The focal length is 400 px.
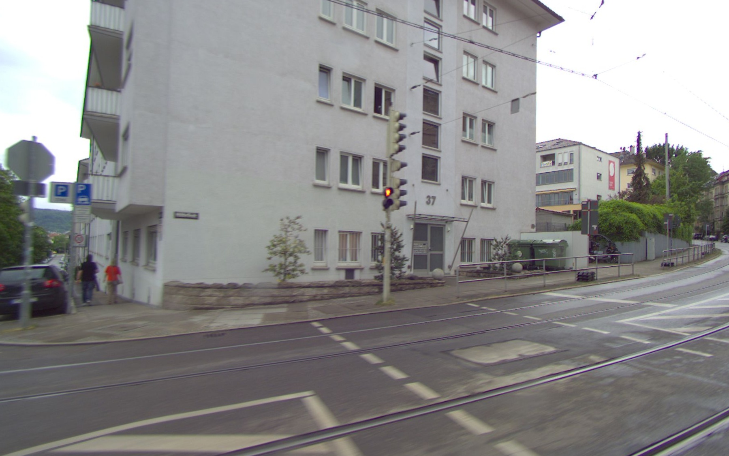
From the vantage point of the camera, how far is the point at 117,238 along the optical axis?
20702mm

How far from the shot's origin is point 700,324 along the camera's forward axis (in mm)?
7393

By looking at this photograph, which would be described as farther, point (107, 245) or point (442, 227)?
point (107, 245)

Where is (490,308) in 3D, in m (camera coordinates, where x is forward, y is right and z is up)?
(9.61, 3.07, -1.88)

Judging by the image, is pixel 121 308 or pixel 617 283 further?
pixel 617 283

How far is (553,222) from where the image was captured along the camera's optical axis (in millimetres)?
26831

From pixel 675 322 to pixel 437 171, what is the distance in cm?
1101

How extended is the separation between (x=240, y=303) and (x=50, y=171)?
536 centimetres

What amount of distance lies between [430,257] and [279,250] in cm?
808

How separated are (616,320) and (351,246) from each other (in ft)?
29.7

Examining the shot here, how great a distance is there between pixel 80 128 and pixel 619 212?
5663 cm

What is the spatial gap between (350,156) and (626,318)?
392 inches

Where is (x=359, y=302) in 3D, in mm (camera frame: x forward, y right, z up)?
(10475, -126, -1888)

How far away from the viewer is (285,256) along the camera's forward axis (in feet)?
38.0

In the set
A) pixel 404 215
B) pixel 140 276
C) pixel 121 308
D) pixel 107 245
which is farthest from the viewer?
pixel 107 245

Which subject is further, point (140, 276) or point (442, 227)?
point (442, 227)

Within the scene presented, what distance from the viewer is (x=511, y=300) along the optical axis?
10.8 m

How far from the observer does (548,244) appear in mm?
18129

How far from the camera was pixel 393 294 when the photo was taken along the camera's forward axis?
11456 millimetres

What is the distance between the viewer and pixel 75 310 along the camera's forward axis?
11142 millimetres

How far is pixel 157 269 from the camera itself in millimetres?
11240

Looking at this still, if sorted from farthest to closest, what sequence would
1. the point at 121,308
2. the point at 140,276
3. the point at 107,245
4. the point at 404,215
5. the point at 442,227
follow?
the point at 107,245 > the point at 442,227 > the point at 404,215 > the point at 140,276 > the point at 121,308

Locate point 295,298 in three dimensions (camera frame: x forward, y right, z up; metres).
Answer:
(10.67, -1.83, -1.81)
